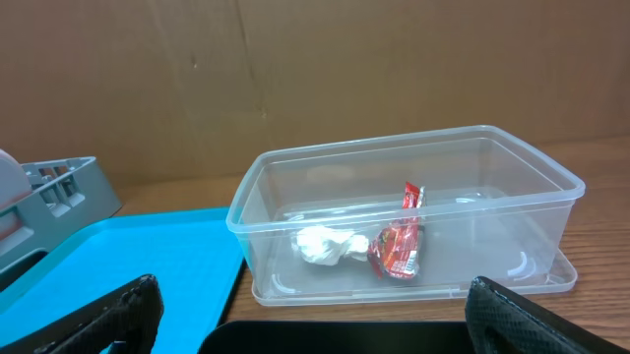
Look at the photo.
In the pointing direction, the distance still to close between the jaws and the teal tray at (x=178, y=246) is 29.9 centimetres.
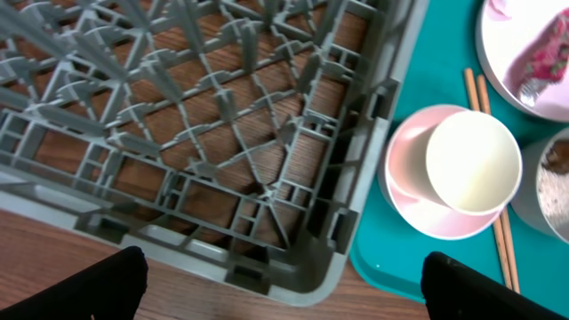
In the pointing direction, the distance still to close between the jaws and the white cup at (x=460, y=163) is 12.2 centimetres.
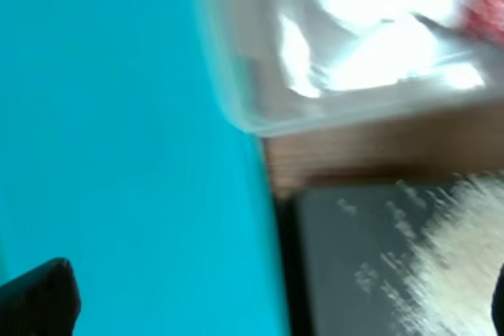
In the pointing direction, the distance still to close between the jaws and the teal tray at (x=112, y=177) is 25.6 centimetres.
